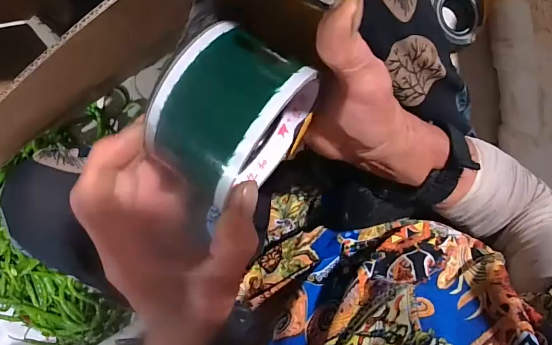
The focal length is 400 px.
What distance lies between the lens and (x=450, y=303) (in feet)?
0.768

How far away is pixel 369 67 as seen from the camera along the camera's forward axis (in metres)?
0.180

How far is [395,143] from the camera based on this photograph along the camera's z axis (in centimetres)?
23.5

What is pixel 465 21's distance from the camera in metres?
0.640

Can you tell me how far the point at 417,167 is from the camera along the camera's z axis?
0.257 meters

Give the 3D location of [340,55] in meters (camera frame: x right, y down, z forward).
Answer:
(0.029, -0.048, 0.164)

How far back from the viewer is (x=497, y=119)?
68.3cm

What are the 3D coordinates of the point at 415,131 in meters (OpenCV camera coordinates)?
(0.089, -0.024, 0.242)

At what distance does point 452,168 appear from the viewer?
10.43 inches

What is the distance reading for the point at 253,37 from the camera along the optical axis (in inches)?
6.99

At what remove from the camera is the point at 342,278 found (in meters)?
0.322
